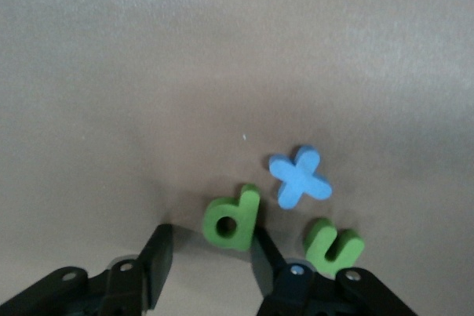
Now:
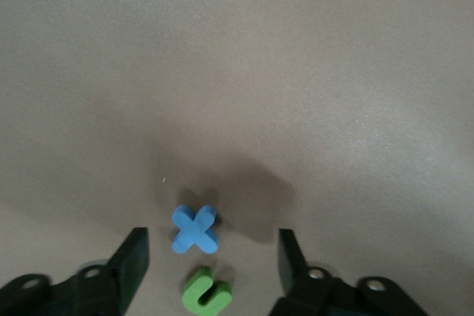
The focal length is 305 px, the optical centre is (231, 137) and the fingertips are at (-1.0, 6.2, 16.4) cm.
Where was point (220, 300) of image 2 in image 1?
[352, 249]
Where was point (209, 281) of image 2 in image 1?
[333, 231]
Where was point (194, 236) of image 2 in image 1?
[301, 184]
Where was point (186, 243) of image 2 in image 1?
[293, 195]
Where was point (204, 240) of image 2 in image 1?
[313, 185]
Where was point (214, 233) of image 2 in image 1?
[323, 174]
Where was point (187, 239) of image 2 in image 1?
[294, 190]
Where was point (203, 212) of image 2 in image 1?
[304, 153]
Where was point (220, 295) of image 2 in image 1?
[349, 244]
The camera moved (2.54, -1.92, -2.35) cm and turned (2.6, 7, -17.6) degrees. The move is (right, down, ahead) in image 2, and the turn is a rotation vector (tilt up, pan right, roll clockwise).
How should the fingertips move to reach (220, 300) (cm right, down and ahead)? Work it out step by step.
Same point in image 1: (352, 249)
Lens distortion: small
Corrected for the turn = (352, 249) rotated by (-2.6, -7, 17.6) degrees = (273, 286)
Disparity in x = 273 - 220 = 53 px
Pixels from centre = 273 - 231 = 42 px
Depth = (focal length × move right - pixels from centre × move ahead) / disparity = (305 × 2.54 - 42 × (-2.35)) / 53 = (774.7 - (-98.7)) / 53 = 873.4 / 53 = 16.5 cm
Right of the camera = (x - centre x) × depth / focal length = (220 - 231) × 16.5 / 305 = -0.6 cm
Down from the camera = (y - centre y) × depth / focal length = (300 - 137) × 16.5 / 305 = 8.8 cm
From the fingertips = (right, down, depth) - fingertips = (-0.6, 8.8, 16.5) - (-1.0, 6.2, 16.4) = (0.4, 2.6, 0.1) cm
Between the fingers? no
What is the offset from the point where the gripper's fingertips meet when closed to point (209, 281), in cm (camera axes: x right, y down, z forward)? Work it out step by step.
Same point in image 1: (333, 231)
Lens distortion: small
Corrected for the turn = (333, 231) rotated by (-2.6, -7, 17.6) degrees = (260, 264)
Disparity in x = 260 - 209 = 51 px
Pixels from centre = 260 - 231 = 29 px
Depth = (focal length × move right - pixels from centre × move ahead) / disparity = (305 × 2.54 - 29 × (-2.35)) / 51 = (774.7 - (-68.15)) / 51 = 842.85 / 51 = 16.5 cm
Right of the camera = (x - centre x) × depth / focal length = (209 - 231) × 16.5 / 305 = -1.2 cm
Down from the camera = (y - centre y) × depth / focal length = (281 - 137) × 16.5 / 305 = 7.8 cm
From the fingertips = (right, down, depth) - fingertips = (-1.2, 7.8, 16.5) - (-1.0, 6.2, 16.4) = (-0.2, 1.6, 0.1) cm
Between the fingers? maybe
